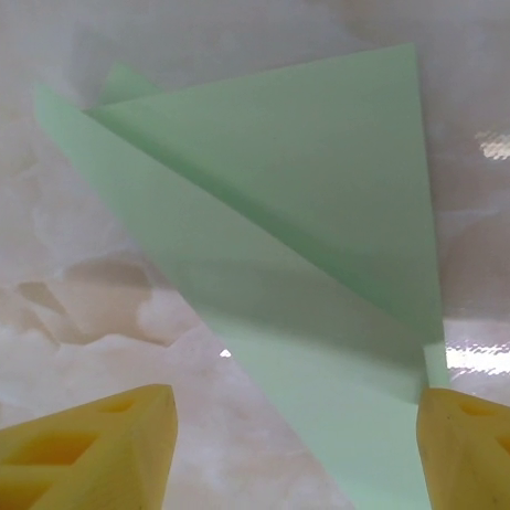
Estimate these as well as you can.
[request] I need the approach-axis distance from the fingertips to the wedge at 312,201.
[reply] 3.0 centimeters.
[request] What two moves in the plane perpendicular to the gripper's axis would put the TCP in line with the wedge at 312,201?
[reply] Right by 0.3 centimeters, up by 3.6 centimeters.
